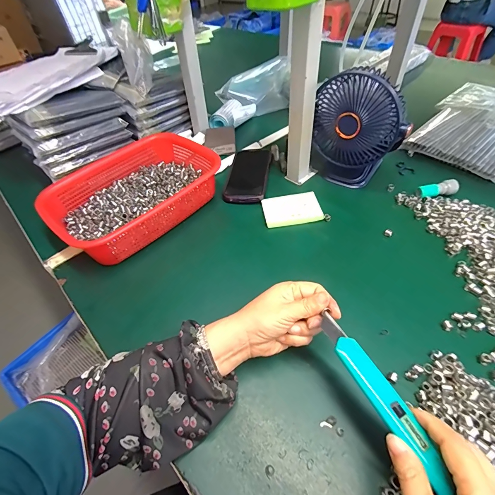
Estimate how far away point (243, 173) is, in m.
0.582
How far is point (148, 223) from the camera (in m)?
0.491
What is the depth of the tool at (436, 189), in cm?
50.1
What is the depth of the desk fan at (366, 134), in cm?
50.1
